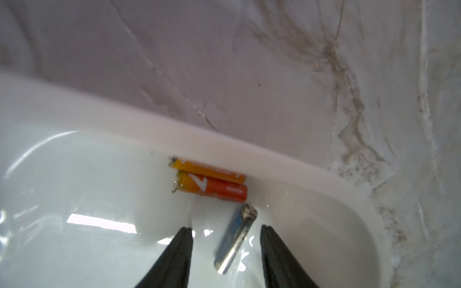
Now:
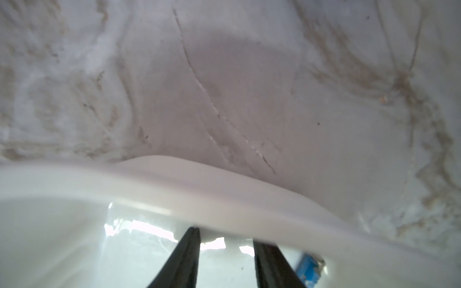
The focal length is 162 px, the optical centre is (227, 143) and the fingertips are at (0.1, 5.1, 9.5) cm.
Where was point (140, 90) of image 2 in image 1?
[43, 28]
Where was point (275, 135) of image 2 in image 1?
[217, 94]
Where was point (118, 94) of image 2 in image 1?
[9, 30]
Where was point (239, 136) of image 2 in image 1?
[179, 95]
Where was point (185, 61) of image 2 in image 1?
[107, 0]
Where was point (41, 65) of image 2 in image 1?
out of view
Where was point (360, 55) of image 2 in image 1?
[296, 19]
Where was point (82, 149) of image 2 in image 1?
out of view
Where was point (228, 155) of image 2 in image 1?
[167, 115]
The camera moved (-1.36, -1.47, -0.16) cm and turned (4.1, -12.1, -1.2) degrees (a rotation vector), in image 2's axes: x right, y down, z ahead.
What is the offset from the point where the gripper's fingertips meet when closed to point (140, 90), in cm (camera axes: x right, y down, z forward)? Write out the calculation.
Match in image 1: (43, 28)
Lens distortion: small
Corrected for the turn = (43, 28) rotated by (-4.1, 12.1, 1.2) degrees = (114, 60)
Parallax in y = 60 - 90 = -30 px
Pixels from centre = 60 - 143 = -83 px
Depth = (focal length * move down - pixels from centre * move ahead) / parallax = (162 * (-1.47) - (-83) * (-0.16)) / (-30) = (-238.14 - 13.28) / (-30) = -251.42 / (-30) = 8.4 cm
Right of the camera ≈ -4.5 cm
Down from the camera ≈ -2.5 cm
From the fingertips = (right, down, depth) - fingertips = (-4.5, -2.5, 8.4) - (0.1, 5.1, 9.5) = (-4.6, -7.6, -1.1) cm
Would closing now pinch that exact spot? no
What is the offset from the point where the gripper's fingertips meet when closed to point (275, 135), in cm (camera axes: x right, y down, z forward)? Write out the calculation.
Match in image 1: (217, 94)
Lens distortion: small, but non-square pixels can throw off triangulation
Depth by eye ≈ 9.5 cm
Right of the camera = (x - centre x) * depth / focal length = (275 - 227) * 9.5 / 162 = 2.8 cm
Down from the camera = (y - centre y) * depth / focal length = (135 - 143) * 9.5 / 162 = -0.5 cm
From the fingertips = (right, down, depth) - fingertips = (2.8, -0.5, 9.5) - (0.1, 5.1, 9.5) = (2.7, -5.6, 0.0) cm
Would closing now pinch that exact spot? no
